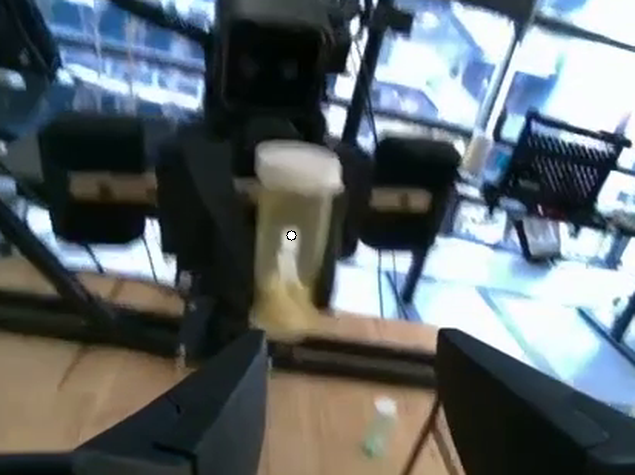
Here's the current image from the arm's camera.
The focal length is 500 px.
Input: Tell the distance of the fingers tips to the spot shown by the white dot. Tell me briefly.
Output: Roughly 1.9 inches.
